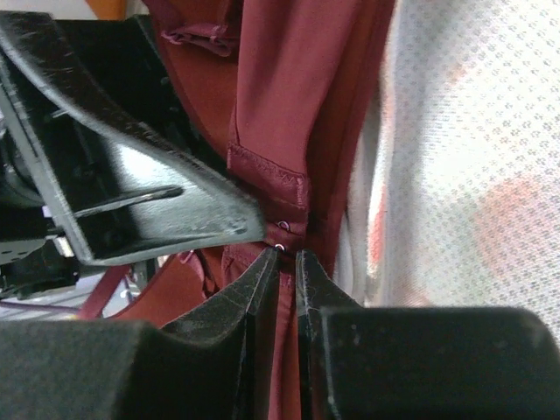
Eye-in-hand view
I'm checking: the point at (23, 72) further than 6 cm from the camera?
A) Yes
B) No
A

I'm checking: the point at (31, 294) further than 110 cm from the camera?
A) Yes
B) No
B

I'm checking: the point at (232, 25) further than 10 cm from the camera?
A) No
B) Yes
B

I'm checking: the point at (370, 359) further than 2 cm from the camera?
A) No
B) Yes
B

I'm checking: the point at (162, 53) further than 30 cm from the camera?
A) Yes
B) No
B

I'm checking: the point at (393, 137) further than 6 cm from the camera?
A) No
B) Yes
B

